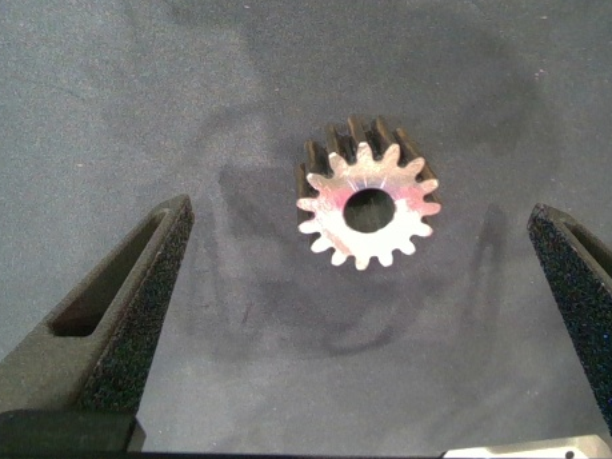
Q1. Tell me how far into the scene the smaller gear located at (367,208) sits, measured from the camera.
A: 27.7 cm B: 58.9 cm C: 13.0 cm
A1. C: 13.0 cm

Q2. What's the spatial distance between pixel (215,108) and the smaller gear located at (367,208)?
A: 2.6 cm B: 5.4 cm
A2. B: 5.4 cm

Q3. From this vantage point, how far off is pixel (502,292)?
A: 27.5 cm B: 43.5 cm C: 17.4 cm D: 68.8 cm
A3. C: 17.4 cm

Q4. Report the depth value at pixel (470,358).
A: 72.1 cm B: 37.4 cm C: 19.4 cm D: 138.7 cm
A4. C: 19.4 cm

Q5. distance camera pixel (190,118)
A: 13.1 cm B: 26.2 cm C: 6.6 cm
A5. A: 13.1 cm

